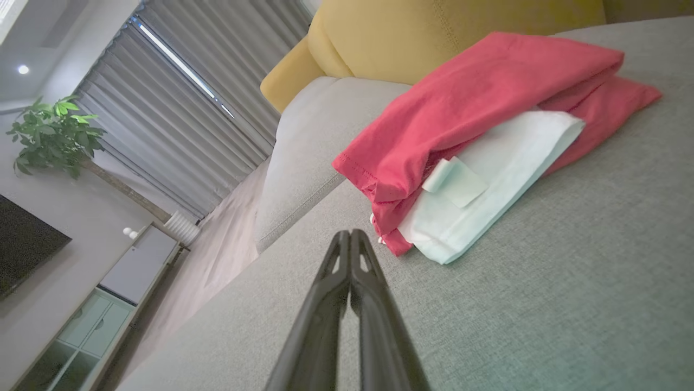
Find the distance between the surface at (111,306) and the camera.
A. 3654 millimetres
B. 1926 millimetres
B

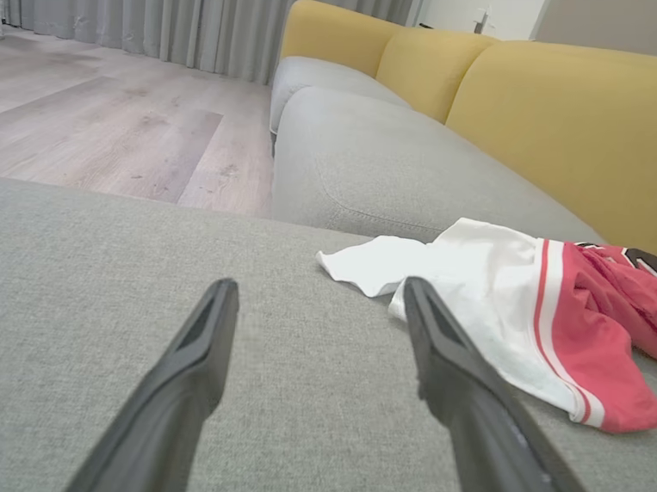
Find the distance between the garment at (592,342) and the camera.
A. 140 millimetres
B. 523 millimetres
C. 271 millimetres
C

